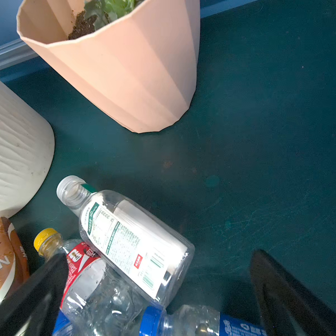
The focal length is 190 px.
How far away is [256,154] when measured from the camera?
26.0 centimetres

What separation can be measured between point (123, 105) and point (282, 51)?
0.881 ft

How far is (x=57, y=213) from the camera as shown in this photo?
30.1 cm

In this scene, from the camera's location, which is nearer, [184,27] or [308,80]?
[184,27]

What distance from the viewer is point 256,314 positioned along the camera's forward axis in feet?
0.685

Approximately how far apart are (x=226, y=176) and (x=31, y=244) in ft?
1.036

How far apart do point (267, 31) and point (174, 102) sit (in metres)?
0.221

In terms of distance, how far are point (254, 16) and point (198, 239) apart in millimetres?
372

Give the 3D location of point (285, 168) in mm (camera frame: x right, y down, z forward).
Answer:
(143, -1, 247)

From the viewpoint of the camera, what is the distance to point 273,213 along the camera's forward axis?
0.767ft

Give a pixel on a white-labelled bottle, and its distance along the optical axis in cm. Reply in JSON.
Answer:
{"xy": [133, 241], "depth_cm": 19.6}

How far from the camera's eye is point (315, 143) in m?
0.248

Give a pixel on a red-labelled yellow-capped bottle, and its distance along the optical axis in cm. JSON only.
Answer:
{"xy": [87, 270], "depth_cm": 20.8}

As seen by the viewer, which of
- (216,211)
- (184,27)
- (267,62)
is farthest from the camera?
(267,62)

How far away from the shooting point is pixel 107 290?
0.651 feet

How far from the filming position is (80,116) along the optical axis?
1.182ft

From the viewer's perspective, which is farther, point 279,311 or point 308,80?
point 308,80

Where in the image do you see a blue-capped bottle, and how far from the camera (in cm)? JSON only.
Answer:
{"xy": [197, 323], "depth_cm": 17.8}

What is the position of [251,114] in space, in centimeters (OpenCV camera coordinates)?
(11.9, -7.4, 28.0)

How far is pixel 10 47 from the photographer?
353 millimetres
